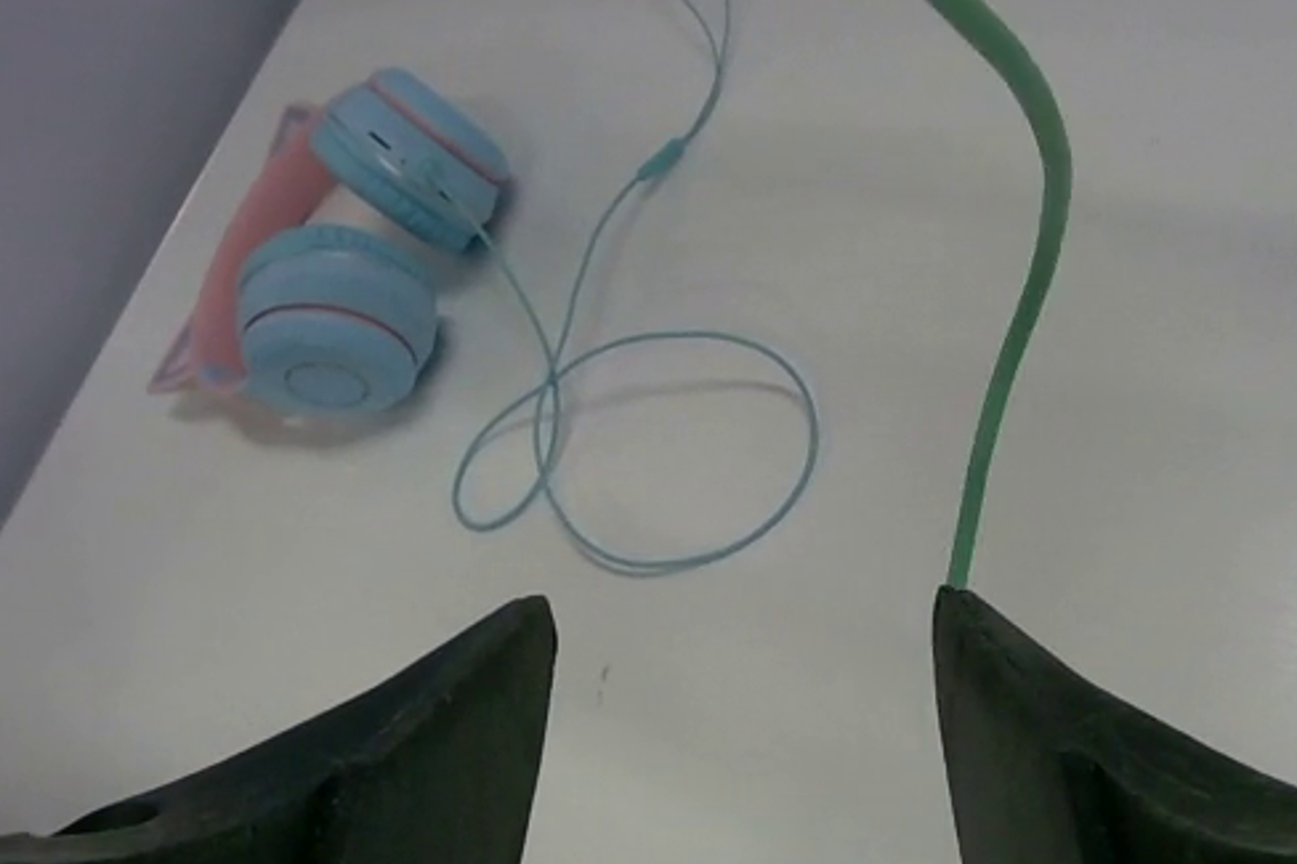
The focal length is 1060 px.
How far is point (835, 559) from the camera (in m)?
0.35
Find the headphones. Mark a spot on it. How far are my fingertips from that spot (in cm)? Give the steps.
Where the fingertips would meet: pixel (741, 620), depth ≈ 14.9 cm
Headphones: pixel (314, 309), depth ≈ 40.6 cm
Ahead = object depth - fingertip depth = 40.6 - 14.9 = 25.7 cm
Right of the fingertips ≈ -17.5 cm
Down from the fingertips ≈ -8.7 cm
Straight-line distance = √(ahead² + right² + down²) = √(25.7² + (-17.5)² + (-8.7)²) = 32.3 cm
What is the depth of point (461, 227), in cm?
44.9
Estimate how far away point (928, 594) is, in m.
0.33
